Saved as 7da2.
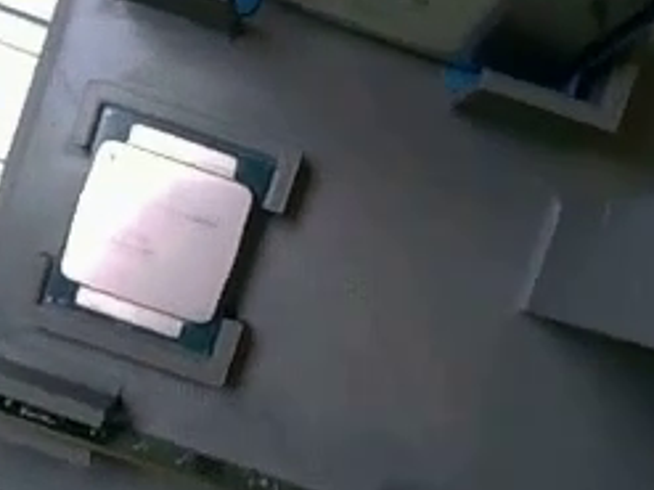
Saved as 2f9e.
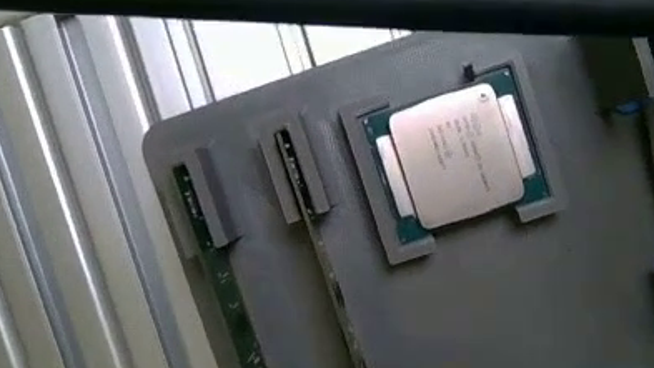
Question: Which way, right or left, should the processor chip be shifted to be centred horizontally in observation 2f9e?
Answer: Left.

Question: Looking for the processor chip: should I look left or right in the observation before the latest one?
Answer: Left.

